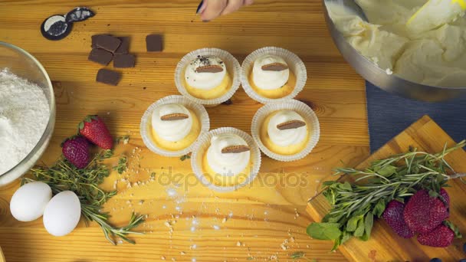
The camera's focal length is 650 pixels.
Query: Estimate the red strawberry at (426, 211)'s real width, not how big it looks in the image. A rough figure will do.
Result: Roughly 4cm
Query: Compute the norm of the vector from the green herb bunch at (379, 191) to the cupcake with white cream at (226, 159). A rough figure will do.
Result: Roughly 17cm
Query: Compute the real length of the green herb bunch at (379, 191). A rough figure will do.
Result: Roughly 20cm
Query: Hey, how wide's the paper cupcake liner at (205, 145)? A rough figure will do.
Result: Roughly 8cm
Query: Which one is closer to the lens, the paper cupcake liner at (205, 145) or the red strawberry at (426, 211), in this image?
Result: The red strawberry
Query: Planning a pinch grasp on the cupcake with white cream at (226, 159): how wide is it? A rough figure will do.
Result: Roughly 8cm
